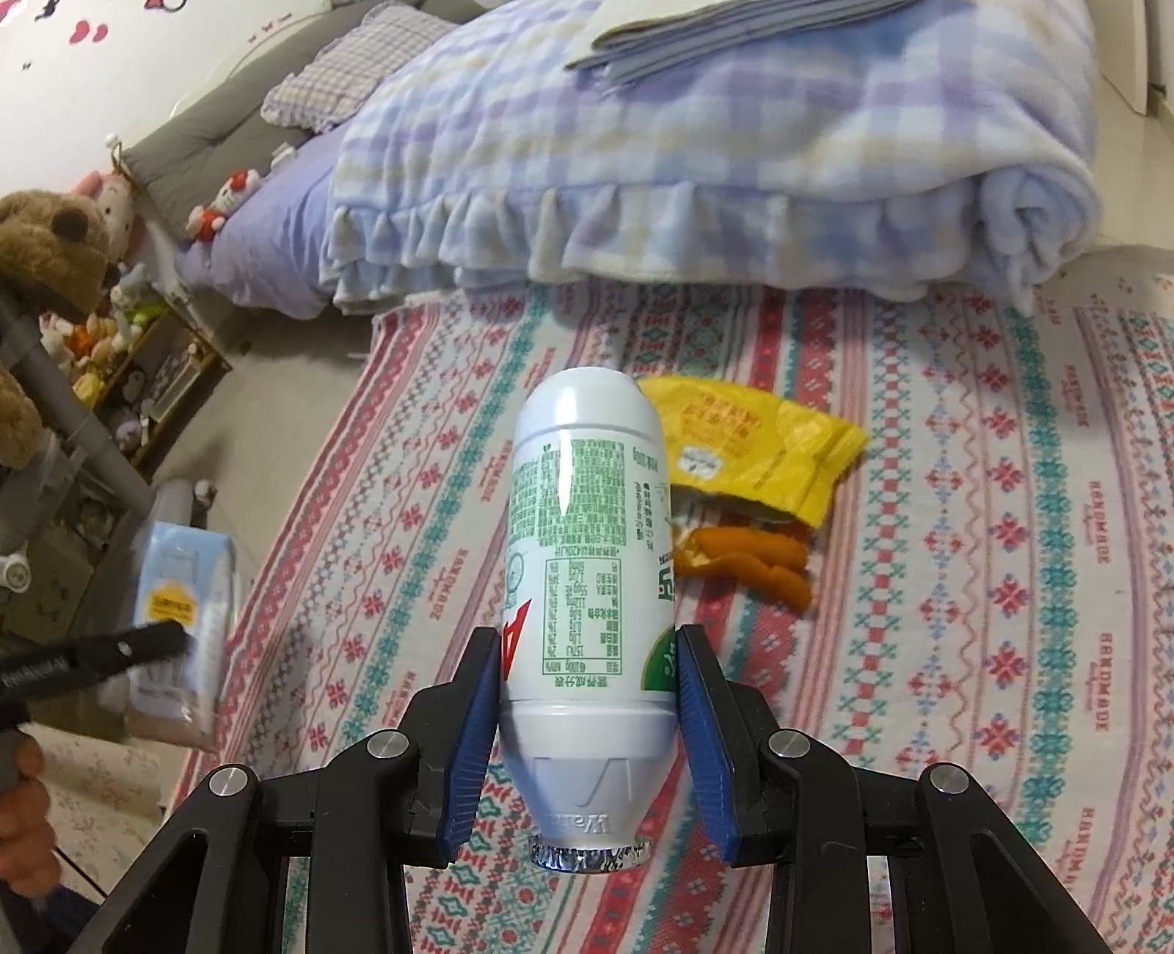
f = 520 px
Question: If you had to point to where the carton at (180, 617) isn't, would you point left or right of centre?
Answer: Right

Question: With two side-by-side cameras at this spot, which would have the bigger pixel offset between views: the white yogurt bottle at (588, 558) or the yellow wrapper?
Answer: The white yogurt bottle

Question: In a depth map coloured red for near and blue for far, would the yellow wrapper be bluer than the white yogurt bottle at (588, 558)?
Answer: Yes

